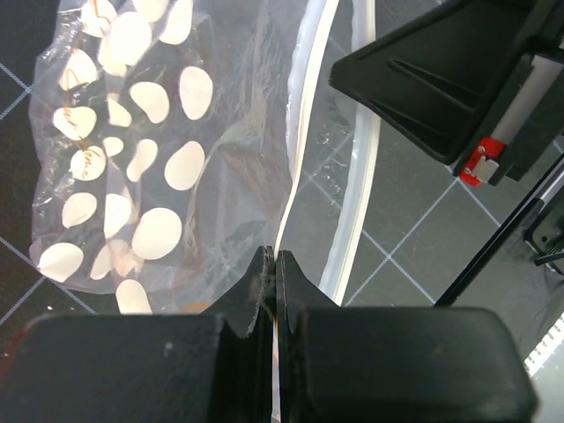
Would a 29 cm advance of the TCP along its approach vector fall short of the zip-top bag at (132, 175)? Return a boolean.
=> False
do i go right to grab the zip-top bag at (132, 175)? Return a boolean.
=> False
